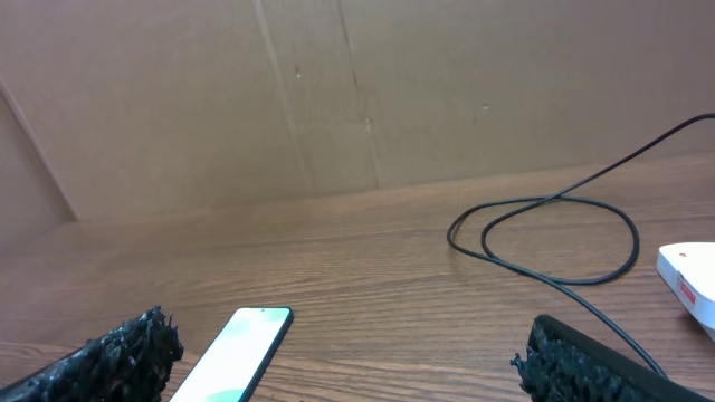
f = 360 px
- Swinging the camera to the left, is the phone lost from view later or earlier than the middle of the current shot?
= later
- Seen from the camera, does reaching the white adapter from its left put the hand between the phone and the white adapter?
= yes
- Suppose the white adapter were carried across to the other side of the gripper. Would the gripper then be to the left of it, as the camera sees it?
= no
